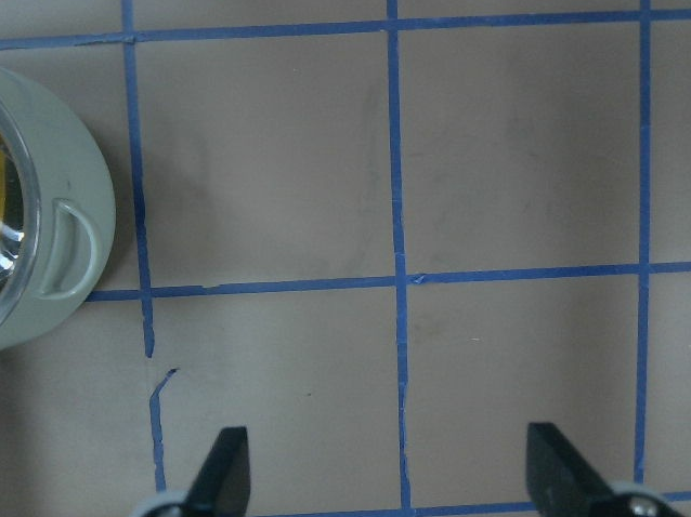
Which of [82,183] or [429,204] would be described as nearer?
[82,183]

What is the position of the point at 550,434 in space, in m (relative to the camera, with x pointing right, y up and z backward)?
(0.056, -0.048, -0.137)

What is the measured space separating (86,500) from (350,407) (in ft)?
0.918

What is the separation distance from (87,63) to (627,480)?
0.661 m

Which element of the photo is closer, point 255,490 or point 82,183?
point 82,183

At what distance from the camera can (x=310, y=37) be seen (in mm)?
459

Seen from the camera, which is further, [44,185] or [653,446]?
[653,446]

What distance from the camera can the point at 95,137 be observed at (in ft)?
1.526

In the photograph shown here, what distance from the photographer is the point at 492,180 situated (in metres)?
0.471

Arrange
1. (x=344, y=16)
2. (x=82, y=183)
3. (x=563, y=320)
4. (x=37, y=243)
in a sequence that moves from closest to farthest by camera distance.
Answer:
(x=37, y=243)
(x=82, y=183)
(x=344, y=16)
(x=563, y=320)

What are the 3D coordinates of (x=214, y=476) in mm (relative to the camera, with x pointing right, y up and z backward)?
(-31, -52, -120)

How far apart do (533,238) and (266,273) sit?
25.5cm

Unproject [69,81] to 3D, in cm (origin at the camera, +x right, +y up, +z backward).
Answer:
(-25.2, 16.2, -46.0)

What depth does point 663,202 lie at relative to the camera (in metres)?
0.475

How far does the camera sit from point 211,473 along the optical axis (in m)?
0.121

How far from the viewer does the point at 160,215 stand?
0.473 meters

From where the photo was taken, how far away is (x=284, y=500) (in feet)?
1.643

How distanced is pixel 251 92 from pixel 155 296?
8.38 inches

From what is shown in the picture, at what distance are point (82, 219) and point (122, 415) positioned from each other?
233 mm

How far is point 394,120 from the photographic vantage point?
467 millimetres

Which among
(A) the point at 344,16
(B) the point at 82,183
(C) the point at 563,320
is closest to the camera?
(B) the point at 82,183

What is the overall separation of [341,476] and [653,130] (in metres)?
0.446

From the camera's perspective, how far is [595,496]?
4.33 inches
